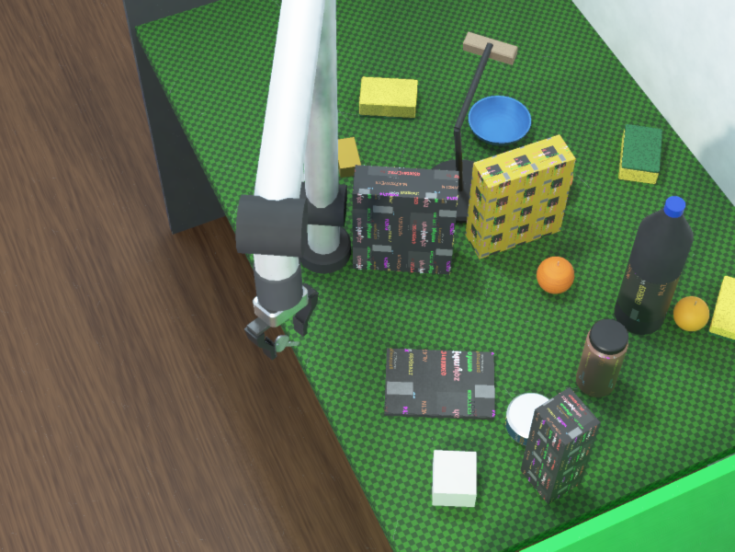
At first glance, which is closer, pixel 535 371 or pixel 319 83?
pixel 319 83

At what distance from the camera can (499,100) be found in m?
2.46

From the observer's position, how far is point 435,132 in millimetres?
2443

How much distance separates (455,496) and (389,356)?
290 millimetres

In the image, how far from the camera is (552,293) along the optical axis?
2231 millimetres

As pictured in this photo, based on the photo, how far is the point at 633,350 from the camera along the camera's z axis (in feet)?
7.10

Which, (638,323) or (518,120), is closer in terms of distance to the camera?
(638,323)

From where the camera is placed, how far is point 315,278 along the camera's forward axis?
224.8 cm

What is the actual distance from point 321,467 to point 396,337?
73.6 cm

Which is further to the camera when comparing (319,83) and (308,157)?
(308,157)

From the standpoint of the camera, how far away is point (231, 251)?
3.16 meters

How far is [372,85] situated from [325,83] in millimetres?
567

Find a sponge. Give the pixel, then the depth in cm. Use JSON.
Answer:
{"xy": [640, 154], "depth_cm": 236.5}

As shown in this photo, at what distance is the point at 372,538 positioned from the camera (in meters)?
2.73

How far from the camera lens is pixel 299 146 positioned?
5.164 feet

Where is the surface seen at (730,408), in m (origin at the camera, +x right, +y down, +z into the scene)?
(0.605, 0.220, 2.102)

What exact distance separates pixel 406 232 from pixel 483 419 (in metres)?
0.34

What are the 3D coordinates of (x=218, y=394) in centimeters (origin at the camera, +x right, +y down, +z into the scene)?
(-34.6, 27.4, 292.7)
